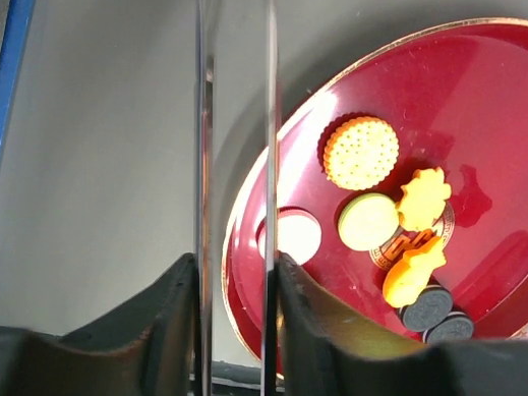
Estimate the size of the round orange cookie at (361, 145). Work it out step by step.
Real size ≈ 4.7 cm
Edges: (361, 117), (361, 189)
Size in the image = 189 − 117 = 72 px
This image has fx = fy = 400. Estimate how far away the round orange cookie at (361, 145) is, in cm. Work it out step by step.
Depth = focal length × real size ÷ size in the image = 400 × 4.7 ÷ 72 = 26.1 cm
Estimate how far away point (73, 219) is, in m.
0.251
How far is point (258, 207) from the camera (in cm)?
26.7
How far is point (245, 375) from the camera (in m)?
0.364
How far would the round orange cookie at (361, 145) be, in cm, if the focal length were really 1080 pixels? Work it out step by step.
Depth = focal length × real size ÷ size in the image = 1080 × 4.7 ÷ 72 = 70.5 cm
